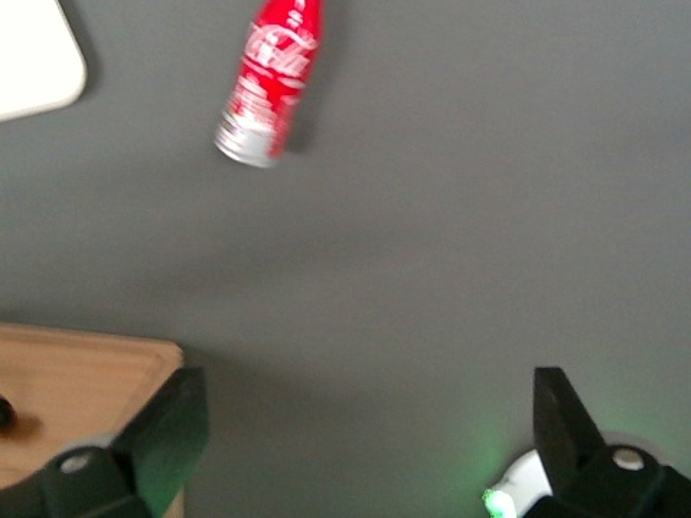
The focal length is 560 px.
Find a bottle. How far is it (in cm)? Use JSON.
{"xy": [284, 35], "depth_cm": 41.5}
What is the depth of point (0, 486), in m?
0.419
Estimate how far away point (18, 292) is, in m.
0.549
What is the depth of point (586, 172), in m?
0.518
